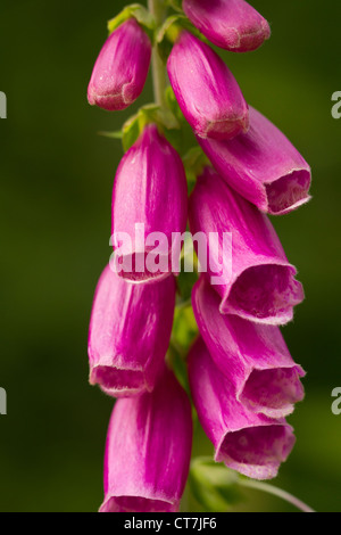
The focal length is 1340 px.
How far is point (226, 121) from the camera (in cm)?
38.2
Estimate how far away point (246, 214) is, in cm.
40.4
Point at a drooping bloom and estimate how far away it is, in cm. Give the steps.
Pixel: (243, 254)
Endpoints: (200, 177), (282, 323)
Span in the image = √((282 - 200)² + (323 - 177)²) = 167 px
Real span ≈ 5.0 cm
Depth = focal length × real span / span in the image = 1340 × 5.0 / 167 = 40.1 cm
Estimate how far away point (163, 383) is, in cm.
42.1
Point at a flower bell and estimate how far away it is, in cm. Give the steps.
Pixel: (148, 208)
Endpoints: (142, 281), (155, 125)
Span in the image = √((155 - 142)² + (281 - 125)²) = 157 px
Real span ≈ 4.6 cm
Depth = focal length × real span / span in the image = 1340 × 4.6 / 157 = 39.3 cm
